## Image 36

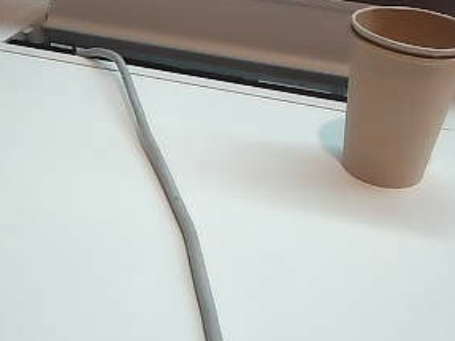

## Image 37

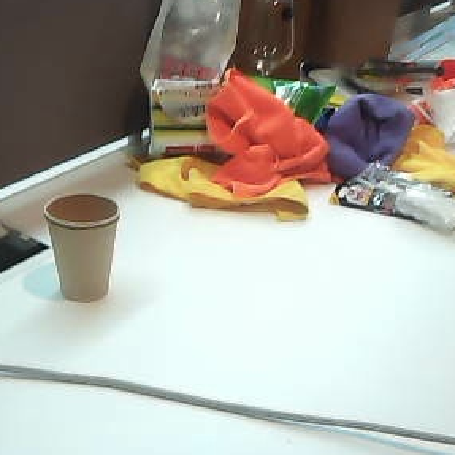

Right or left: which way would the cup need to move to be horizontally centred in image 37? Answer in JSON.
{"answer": "right"}
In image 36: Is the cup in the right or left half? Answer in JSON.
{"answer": "right"}
